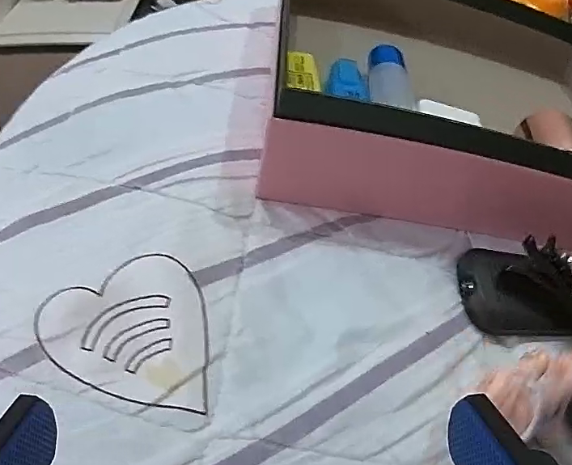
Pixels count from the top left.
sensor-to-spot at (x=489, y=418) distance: 9.9 centimeters
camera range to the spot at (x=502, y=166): 21.5 centimeters
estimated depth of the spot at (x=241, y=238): 21.1 centimeters
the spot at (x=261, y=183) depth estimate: 22.8 centimeters
